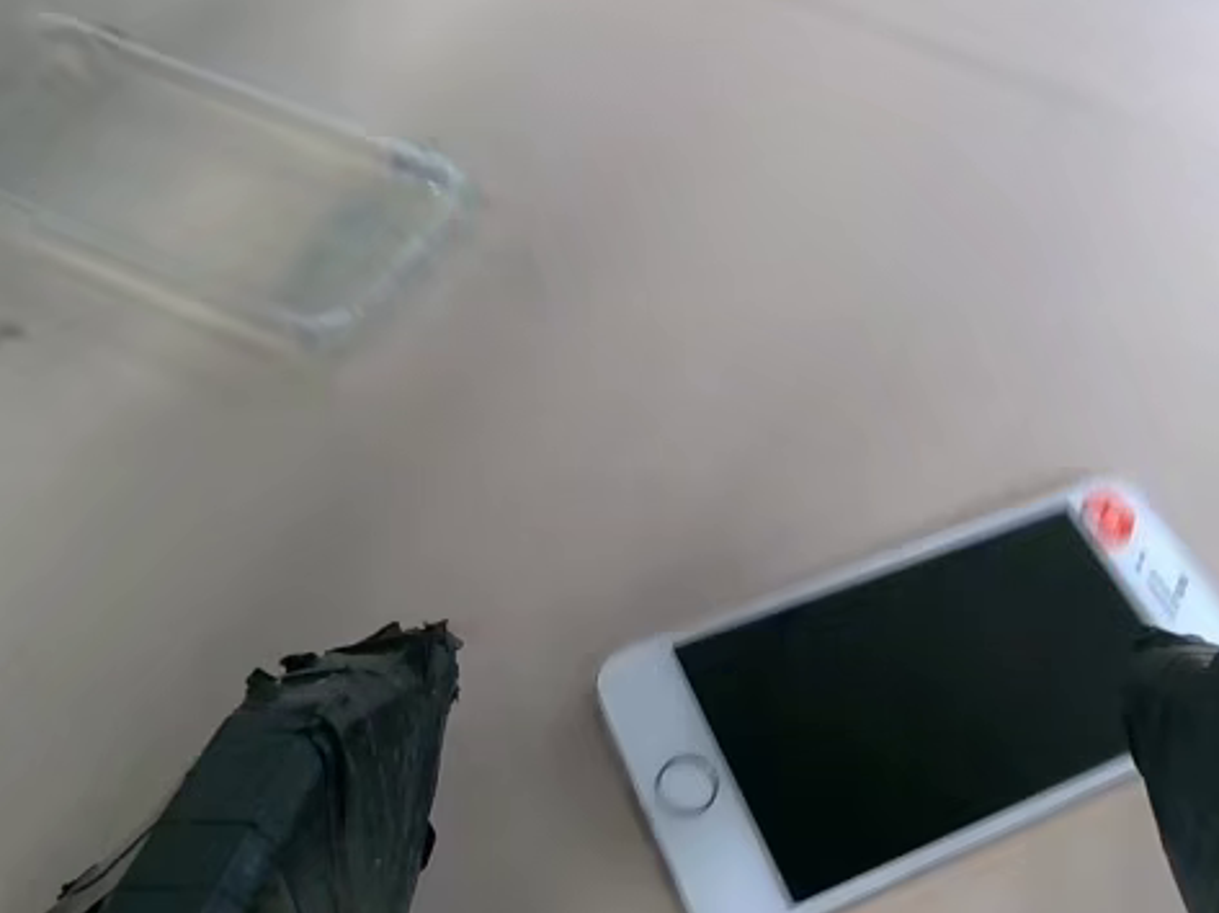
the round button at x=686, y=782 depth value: 7in
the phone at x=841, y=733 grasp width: 2in
